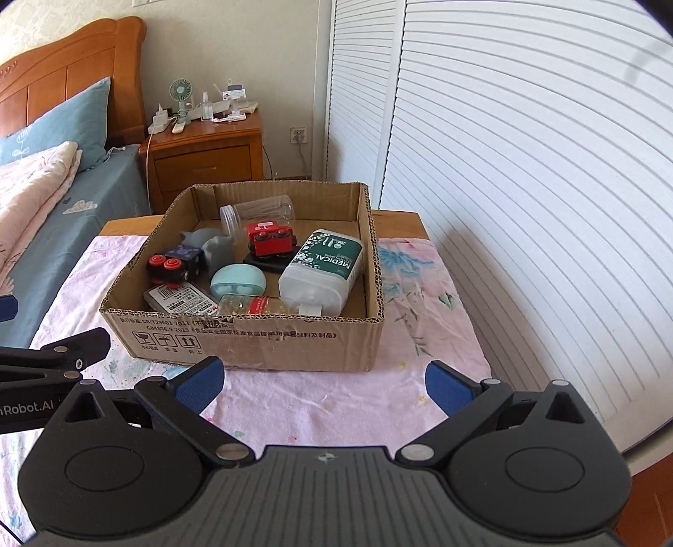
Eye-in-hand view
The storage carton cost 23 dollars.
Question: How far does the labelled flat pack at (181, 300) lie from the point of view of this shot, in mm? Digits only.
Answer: 298

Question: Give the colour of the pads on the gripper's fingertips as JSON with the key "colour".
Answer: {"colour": "blue"}

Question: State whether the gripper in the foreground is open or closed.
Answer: The gripper is open.

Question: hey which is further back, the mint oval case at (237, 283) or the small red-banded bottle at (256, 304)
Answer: mint oval case

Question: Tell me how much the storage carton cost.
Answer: 23 dollars

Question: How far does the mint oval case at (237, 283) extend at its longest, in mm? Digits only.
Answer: 59

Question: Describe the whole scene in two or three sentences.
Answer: A robot gripper faces a table spread with a floral cloth, on which a carton holds toy vehicles, containers and other small items. Behind it are a bed with a wooden headboard and a bedside cabinet with a small fan on top. White slatted doors fill the right side of the room.

